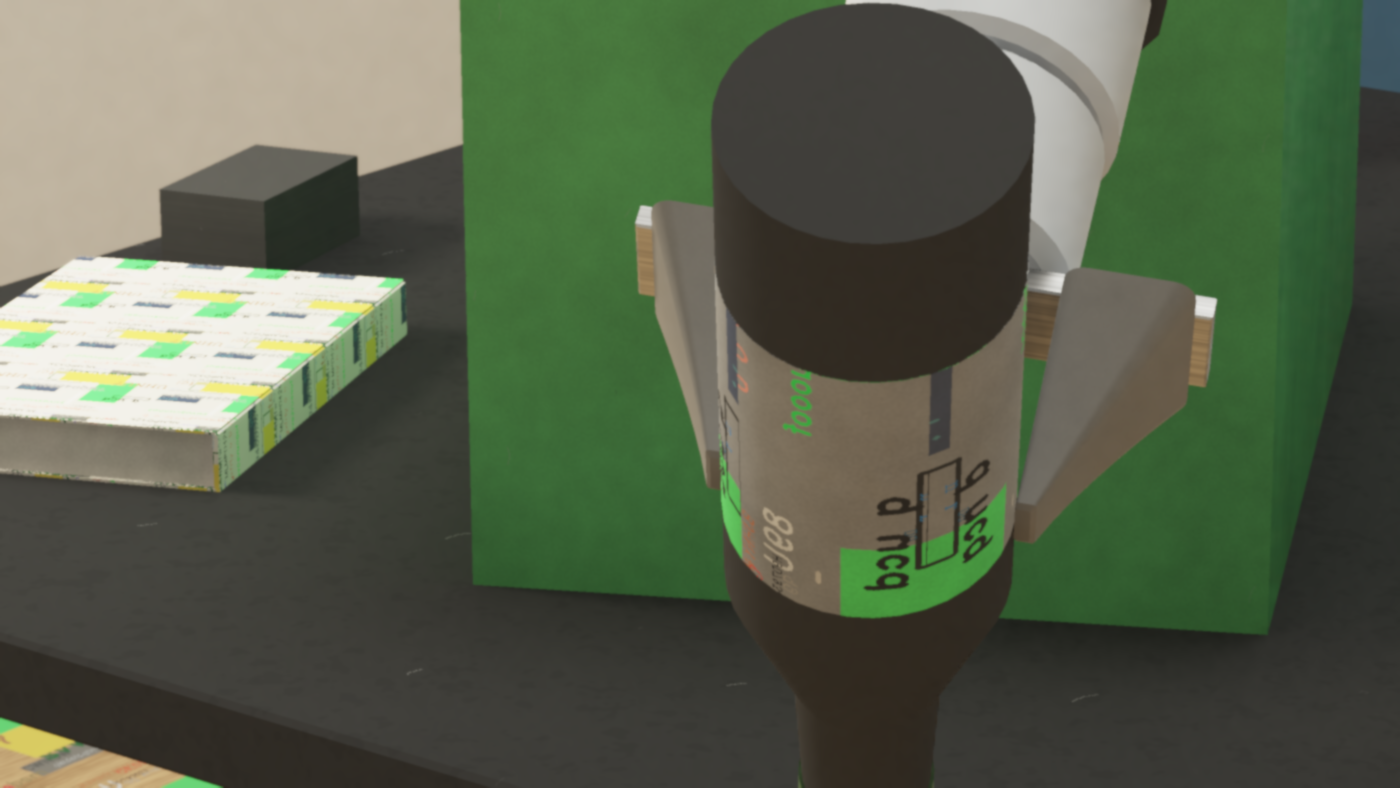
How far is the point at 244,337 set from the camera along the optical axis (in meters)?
1.732

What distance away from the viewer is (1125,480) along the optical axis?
148.0cm

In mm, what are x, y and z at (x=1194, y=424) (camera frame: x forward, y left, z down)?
(1470, -155, 10)

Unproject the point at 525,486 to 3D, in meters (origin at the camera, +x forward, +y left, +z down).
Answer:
(1.522, 0.057, 0.030)

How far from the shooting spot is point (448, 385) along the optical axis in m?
1.746

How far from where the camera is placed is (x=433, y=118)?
483.7 cm

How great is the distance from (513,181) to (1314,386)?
322 mm

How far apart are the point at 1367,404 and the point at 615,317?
0.349m

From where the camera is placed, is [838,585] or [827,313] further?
[838,585]

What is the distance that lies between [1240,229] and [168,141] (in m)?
3.238

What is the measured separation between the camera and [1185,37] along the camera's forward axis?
1.434 m

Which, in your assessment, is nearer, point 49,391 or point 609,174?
point 609,174

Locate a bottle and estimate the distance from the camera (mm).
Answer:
(870, 366), 874 mm

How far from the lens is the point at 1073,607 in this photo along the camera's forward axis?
1497 mm

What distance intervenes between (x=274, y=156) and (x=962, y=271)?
1.103 m

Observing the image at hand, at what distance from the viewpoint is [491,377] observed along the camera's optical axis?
4.966 ft

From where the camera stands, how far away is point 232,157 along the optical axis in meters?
1.936

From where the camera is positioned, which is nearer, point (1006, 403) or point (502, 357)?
point (1006, 403)
